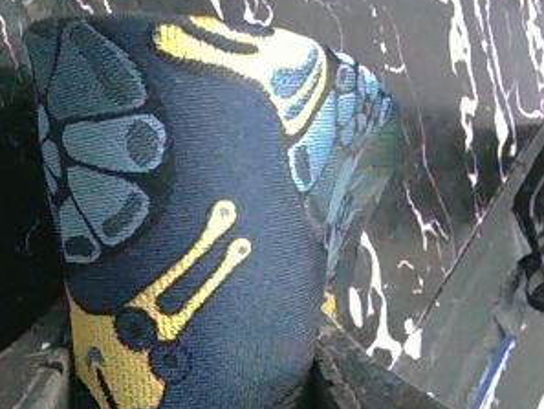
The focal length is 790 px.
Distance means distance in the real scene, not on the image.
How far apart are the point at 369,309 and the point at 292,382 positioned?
0.185m

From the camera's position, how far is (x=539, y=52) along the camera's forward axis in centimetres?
45.4

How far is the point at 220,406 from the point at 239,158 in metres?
0.031

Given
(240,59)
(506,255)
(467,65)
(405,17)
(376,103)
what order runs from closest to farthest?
(240,59) < (376,103) < (405,17) < (467,65) < (506,255)

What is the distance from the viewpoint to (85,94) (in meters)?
0.099

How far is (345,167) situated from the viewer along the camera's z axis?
0.378 feet

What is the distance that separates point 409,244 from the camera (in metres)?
0.314

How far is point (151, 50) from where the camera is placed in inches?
3.80

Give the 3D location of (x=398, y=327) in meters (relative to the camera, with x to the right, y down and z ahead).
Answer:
(0.047, 0.047, 0.305)

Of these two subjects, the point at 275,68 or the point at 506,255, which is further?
the point at 506,255

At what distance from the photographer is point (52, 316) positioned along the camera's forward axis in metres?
0.125

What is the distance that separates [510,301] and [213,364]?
33.4cm

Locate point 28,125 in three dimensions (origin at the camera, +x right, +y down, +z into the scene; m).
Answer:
(-0.052, -0.017, 0.165)

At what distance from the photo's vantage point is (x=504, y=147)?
0.403m

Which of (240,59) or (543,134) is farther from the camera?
(543,134)

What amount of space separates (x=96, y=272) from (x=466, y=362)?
0.943 feet

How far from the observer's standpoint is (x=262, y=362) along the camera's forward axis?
0.332ft

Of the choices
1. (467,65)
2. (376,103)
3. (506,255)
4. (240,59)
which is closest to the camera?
(240,59)

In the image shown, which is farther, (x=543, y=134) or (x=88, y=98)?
(x=543, y=134)

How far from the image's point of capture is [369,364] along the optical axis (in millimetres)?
106

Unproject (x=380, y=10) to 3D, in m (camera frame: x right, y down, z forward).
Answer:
(0.039, -0.072, 0.299)

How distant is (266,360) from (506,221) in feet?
1.073
